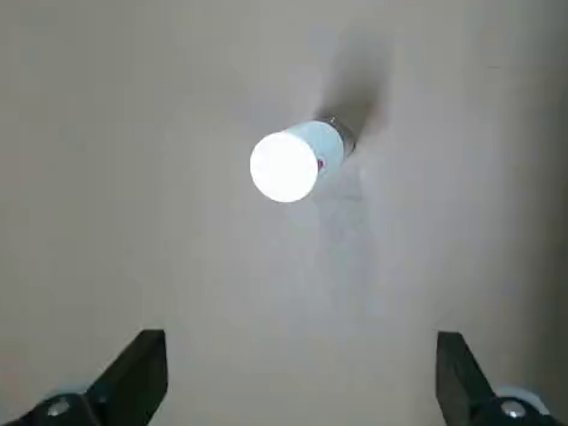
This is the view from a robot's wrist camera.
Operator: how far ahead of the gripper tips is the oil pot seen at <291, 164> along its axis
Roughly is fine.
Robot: The axial distance from the jaws to the oil pot seen at <291, 164> is 24 cm.
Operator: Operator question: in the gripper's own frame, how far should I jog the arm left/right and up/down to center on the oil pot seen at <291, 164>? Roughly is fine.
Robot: The in-plane displacement from the gripper axis to the oil pot seen at <291, 164> amounts to 3 cm to the left and 4 cm up.
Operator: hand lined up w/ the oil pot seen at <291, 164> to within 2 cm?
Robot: No
